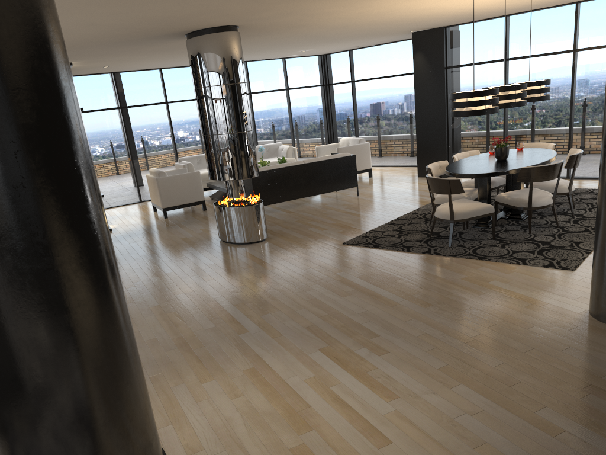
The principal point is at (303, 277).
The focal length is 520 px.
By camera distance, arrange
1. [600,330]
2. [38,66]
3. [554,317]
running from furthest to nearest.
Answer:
[554,317] > [600,330] > [38,66]

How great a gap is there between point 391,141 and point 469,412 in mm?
10217

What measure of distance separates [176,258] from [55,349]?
4.98 metres

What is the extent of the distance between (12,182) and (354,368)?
8.18 ft

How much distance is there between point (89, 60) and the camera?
818 centimetres

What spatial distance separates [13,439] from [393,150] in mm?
11373

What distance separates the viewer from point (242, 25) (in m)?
6.47

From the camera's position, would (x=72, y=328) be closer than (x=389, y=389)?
Yes

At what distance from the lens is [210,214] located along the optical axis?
9482 mm

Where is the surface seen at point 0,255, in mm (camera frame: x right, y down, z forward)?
(-1113, -81, 1925)

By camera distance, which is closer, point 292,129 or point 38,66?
point 38,66

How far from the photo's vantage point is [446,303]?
14.9 feet

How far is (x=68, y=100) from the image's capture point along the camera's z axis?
1938 mm

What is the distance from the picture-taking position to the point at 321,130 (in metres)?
13.3

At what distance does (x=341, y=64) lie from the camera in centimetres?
1262

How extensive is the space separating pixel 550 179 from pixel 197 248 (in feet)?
15.0

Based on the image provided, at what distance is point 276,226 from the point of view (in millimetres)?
8029

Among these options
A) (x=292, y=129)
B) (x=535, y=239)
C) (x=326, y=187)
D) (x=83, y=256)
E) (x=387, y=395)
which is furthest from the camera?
(x=292, y=129)

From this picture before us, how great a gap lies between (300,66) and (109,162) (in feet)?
16.6

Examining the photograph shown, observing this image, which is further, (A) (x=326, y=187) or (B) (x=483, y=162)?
(A) (x=326, y=187)

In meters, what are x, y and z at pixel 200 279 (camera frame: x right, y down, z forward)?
(-1.17, 0.02, 5.98)

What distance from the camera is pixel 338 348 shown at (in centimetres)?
398

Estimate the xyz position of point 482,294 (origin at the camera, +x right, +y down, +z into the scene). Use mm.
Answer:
(1603, 147, 4664)
